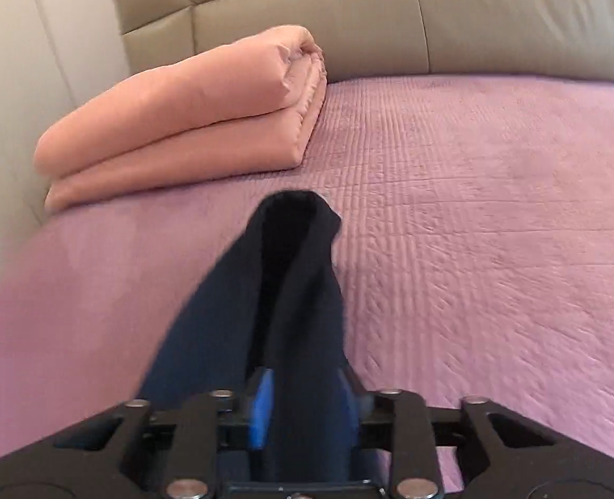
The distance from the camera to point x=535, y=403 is 231 mm.
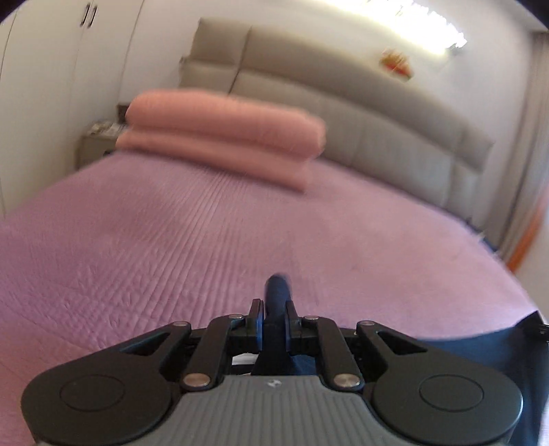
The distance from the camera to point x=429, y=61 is 1098 mm.
